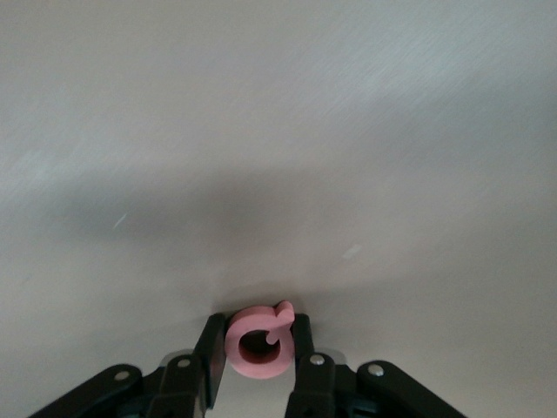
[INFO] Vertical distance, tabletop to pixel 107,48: 0.0 cm.
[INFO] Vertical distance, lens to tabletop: 14.5 cm.
